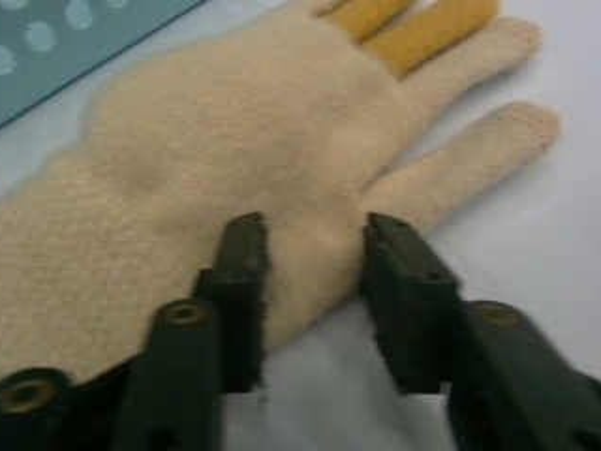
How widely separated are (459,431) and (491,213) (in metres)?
0.071

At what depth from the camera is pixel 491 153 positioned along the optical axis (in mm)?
114

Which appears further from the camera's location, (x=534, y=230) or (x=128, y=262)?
(x=534, y=230)

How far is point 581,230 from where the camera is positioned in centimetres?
12.0

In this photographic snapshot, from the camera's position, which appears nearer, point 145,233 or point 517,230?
point 145,233

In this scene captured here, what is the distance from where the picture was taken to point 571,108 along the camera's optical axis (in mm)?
140

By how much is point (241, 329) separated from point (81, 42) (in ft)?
0.424

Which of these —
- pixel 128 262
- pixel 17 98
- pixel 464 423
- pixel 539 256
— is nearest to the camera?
pixel 464 423

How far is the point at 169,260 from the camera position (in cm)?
9.4

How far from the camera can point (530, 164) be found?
130 millimetres

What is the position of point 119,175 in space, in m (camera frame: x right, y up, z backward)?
(-0.044, 0.012, -0.097)

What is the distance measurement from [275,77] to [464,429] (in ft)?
0.301

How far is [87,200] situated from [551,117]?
5.02 inches

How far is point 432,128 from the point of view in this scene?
0.135 meters

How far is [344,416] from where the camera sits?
0.320 feet

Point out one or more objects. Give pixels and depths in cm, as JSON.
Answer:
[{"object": "glove", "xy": [192, 160], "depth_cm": 9.8}]

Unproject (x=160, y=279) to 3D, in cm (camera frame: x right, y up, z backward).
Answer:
(-3.2, -1.2, -9.2)

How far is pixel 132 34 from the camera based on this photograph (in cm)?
15.4
